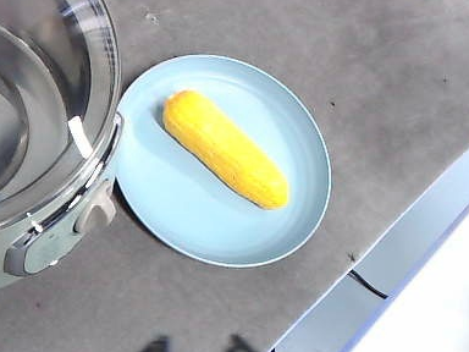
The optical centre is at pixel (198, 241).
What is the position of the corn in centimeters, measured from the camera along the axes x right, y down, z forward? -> -0.4, -10.1, 45.7
